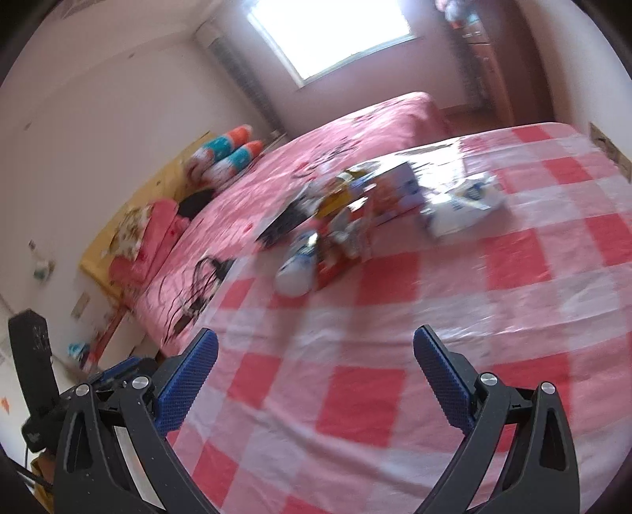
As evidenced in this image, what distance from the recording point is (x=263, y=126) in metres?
2.76

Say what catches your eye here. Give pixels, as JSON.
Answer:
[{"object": "pink bed", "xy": [316, 157]}, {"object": "bright window", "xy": [327, 35]}]

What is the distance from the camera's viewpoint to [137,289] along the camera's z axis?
1346 millimetres

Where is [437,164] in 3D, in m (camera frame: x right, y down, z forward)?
(0.166, -0.135, 0.291)

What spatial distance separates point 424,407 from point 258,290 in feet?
0.82

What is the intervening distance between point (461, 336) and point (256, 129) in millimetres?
3224

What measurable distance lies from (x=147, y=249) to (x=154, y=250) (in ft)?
0.18

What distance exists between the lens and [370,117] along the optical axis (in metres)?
1.13

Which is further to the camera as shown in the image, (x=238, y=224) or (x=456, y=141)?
(x=238, y=224)

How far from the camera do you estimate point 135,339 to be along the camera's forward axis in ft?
4.36

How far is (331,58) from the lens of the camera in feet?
6.45

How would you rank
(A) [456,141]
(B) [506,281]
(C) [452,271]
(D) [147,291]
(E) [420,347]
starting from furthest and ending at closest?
(D) [147,291] > (A) [456,141] > (C) [452,271] > (B) [506,281] > (E) [420,347]

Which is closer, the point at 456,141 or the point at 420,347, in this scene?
the point at 420,347

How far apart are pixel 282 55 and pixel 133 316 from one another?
2.96 m

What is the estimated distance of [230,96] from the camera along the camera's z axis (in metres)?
2.44

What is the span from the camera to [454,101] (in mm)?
1714

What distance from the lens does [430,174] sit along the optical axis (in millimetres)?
286

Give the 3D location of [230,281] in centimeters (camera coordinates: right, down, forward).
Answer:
(-14.5, 3.3, 38.3)
